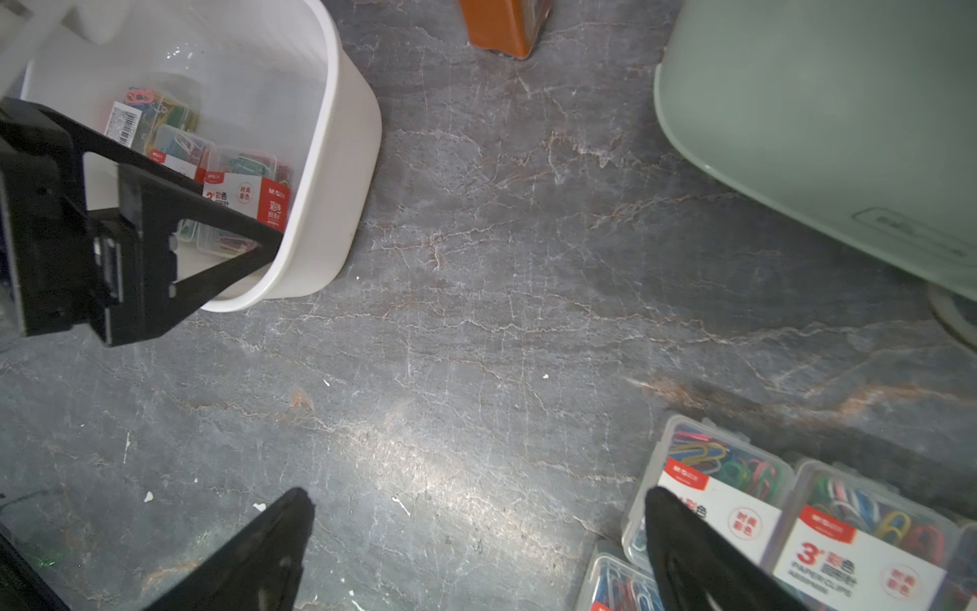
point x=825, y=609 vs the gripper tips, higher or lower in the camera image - Lower.
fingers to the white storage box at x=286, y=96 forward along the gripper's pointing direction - 22 centimeters.
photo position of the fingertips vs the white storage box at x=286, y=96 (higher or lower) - Lower.
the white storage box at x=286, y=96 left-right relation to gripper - Left.
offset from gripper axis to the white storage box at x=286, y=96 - Left 14 centimeters, then up 10 centimeters.
